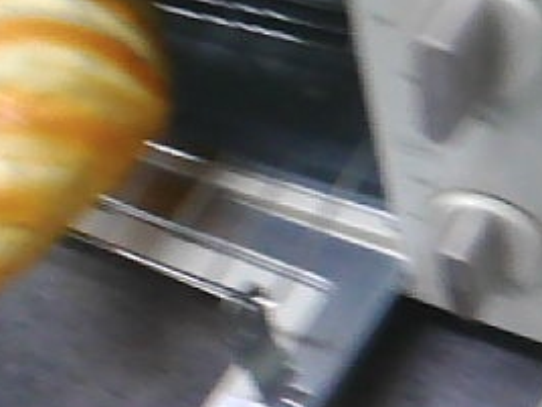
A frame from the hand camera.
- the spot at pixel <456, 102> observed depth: 21.4 cm
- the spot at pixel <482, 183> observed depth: 25.4 cm
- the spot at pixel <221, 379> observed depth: 35.5 cm
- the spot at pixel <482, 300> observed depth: 27.3 cm
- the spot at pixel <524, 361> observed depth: 33.1 cm
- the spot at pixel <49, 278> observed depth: 40.6 cm
